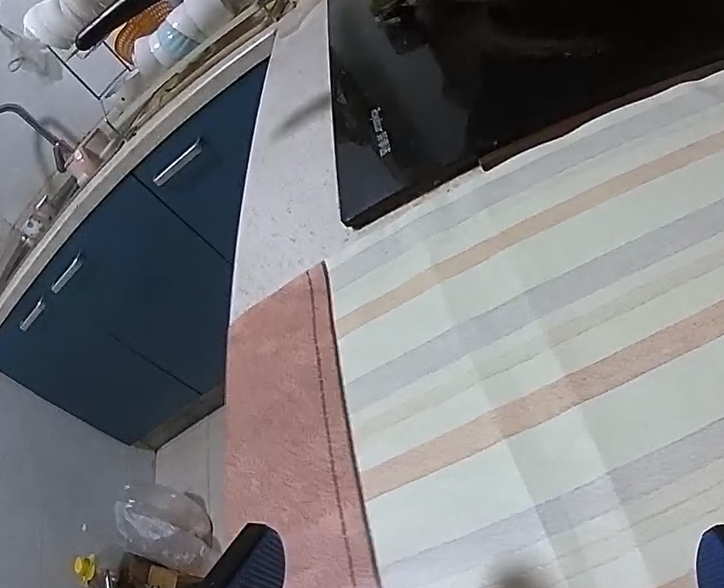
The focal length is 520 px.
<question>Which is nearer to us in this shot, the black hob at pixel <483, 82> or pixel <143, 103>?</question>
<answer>the black hob at pixel <483, 82></answer>
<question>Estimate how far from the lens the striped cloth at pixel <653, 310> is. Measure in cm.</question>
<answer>approx. 16.5 cm</answer>
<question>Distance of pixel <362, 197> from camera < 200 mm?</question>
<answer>no</answer>
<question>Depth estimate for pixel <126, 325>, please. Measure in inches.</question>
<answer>approx. 50.1 in</answer>
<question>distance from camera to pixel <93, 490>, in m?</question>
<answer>approx. 1.405 m</answer>
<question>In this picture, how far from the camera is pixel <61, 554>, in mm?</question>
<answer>approx. 1164 mm</answer>
